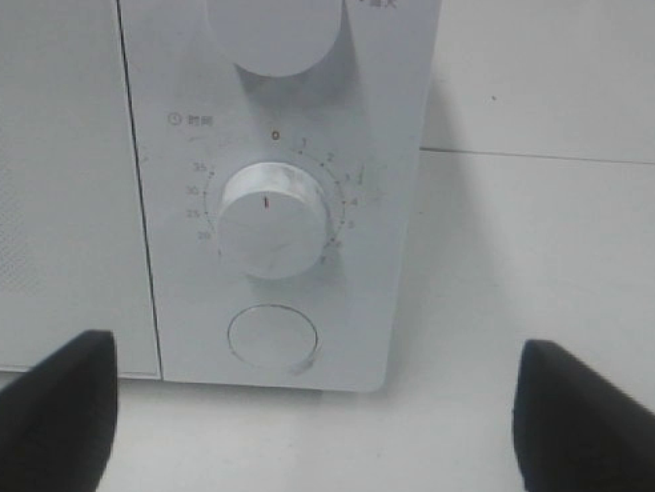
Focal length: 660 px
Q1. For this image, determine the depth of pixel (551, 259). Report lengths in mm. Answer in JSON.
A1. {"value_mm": 390}

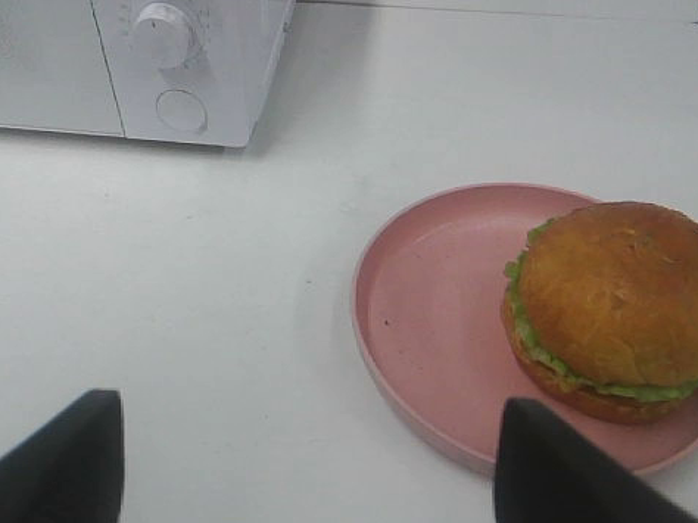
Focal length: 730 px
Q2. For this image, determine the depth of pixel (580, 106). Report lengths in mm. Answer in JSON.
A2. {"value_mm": 586}

